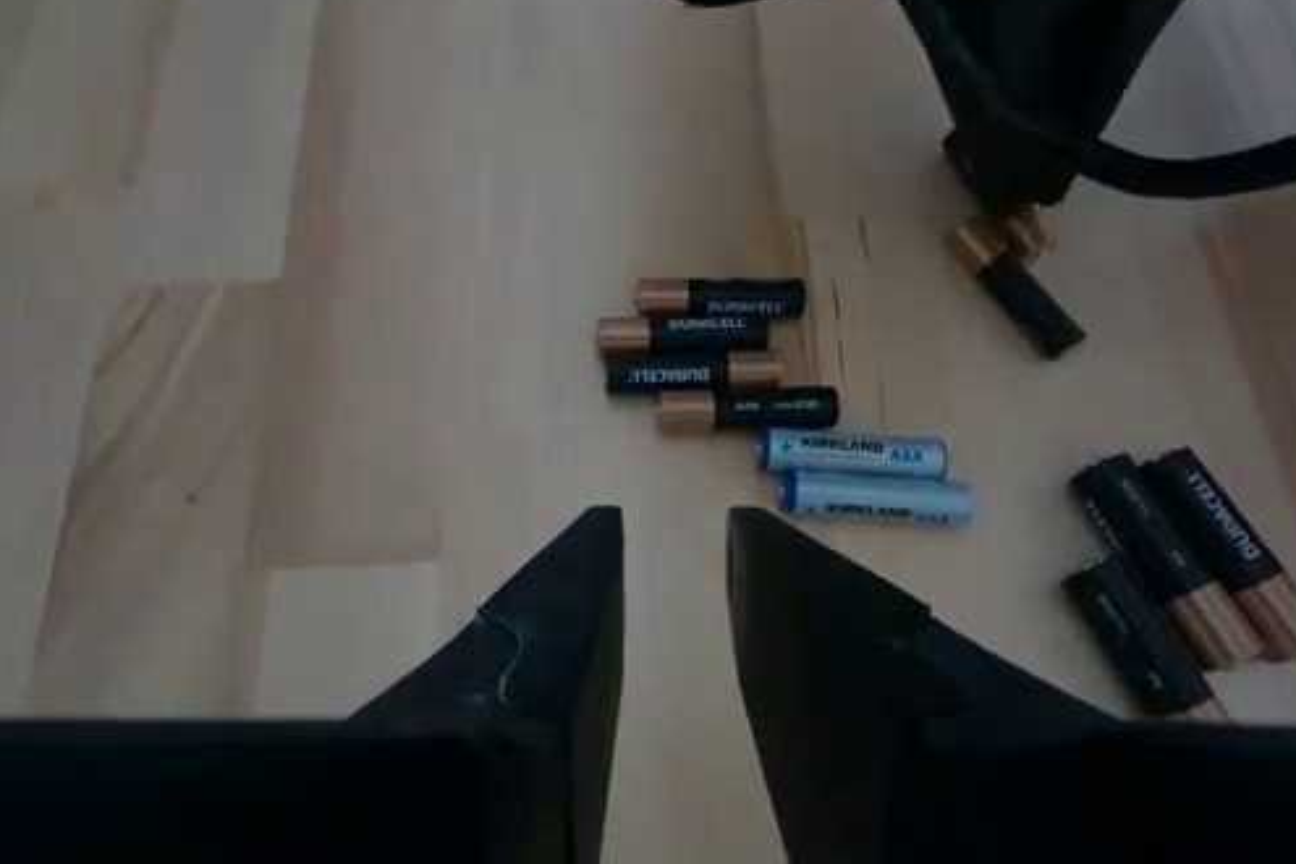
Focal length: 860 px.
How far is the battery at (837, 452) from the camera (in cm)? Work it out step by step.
Physical size ≈ 4.4 cm
Edges: (757, 448), (945, 458)
Size in pixels = √((945 − 757)² + (458 − 448)²) = 188 px
Distance = focal length × physical size / size in pixels = 860 × 4.4 / 188 = 20.1 cm
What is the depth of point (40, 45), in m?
0.267
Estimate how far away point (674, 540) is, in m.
0.201
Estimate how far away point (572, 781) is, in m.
0.072
